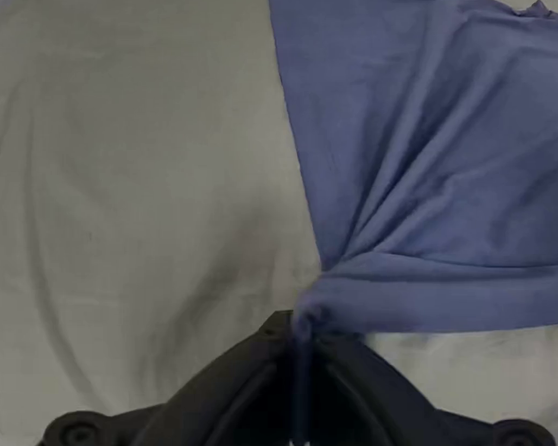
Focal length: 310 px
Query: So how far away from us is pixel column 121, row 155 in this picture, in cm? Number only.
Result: 18.4
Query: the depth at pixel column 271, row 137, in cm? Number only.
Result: 19.1
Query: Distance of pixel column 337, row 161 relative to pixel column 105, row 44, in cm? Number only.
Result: 26.5
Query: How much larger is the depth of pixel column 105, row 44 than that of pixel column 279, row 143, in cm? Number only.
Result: 5.8
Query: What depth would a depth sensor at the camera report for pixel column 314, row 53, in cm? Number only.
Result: 23.0
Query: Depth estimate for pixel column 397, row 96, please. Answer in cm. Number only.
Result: 20.7
